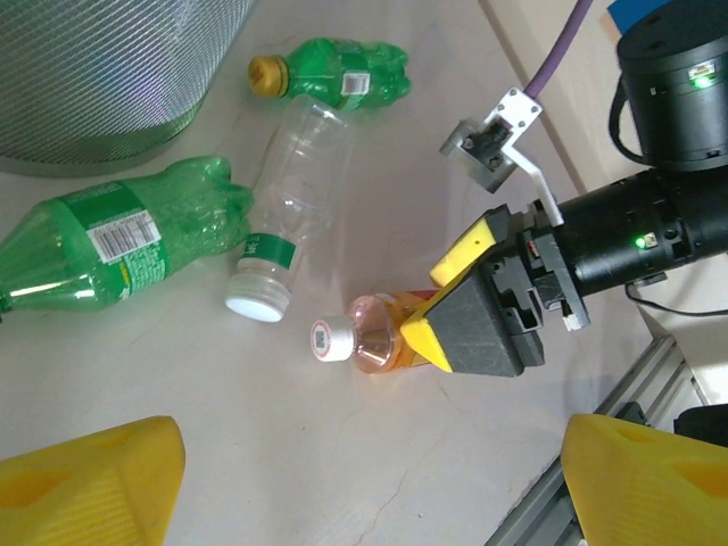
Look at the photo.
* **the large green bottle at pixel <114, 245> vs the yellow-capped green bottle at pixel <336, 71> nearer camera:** The large green bottle.
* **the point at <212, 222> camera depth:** 26.5 centimeters.
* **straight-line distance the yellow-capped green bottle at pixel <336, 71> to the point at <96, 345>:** 27.2 centimeters.
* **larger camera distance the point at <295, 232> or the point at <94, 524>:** The point at <295, 232>.
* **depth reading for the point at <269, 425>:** 29.1 centimeters.
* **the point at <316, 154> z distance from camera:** 32.5 centimeters.
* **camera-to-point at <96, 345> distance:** 25.1 centimeters.
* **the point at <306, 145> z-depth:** 32.2 centimeters.
